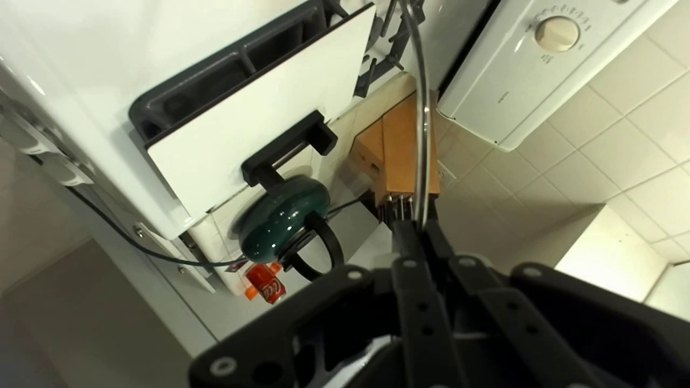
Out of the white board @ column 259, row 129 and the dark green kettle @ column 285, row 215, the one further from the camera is the dark green kettle.
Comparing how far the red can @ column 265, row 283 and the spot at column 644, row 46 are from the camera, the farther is the red can @ column 265, row 283.
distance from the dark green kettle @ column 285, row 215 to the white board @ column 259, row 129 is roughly 0.31 metres
